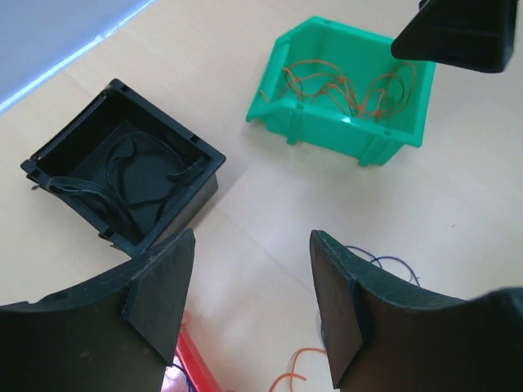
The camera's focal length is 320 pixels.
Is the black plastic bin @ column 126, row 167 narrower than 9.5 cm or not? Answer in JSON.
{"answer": false}

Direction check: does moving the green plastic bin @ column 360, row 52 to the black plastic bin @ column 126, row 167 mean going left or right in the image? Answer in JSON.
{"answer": "left"}

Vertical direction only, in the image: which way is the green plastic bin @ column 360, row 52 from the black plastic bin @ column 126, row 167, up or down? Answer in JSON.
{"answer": "up"}

